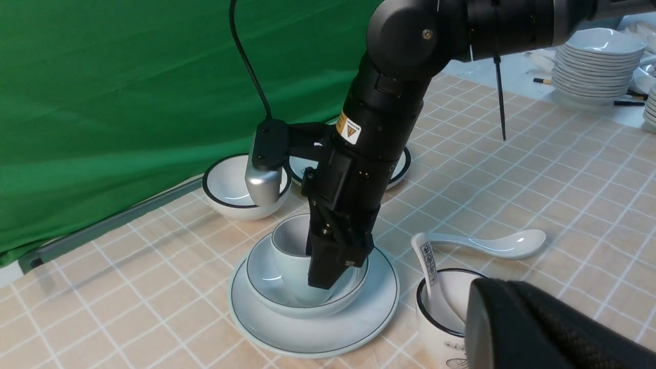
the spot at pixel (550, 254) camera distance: 54.7 centimetres
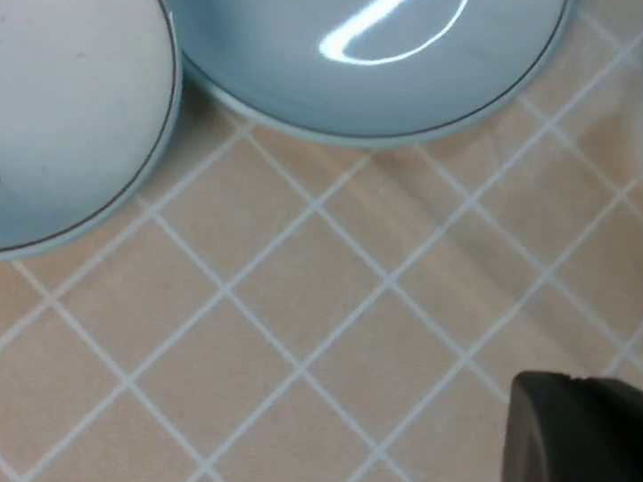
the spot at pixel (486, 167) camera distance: 32.0 centimetres
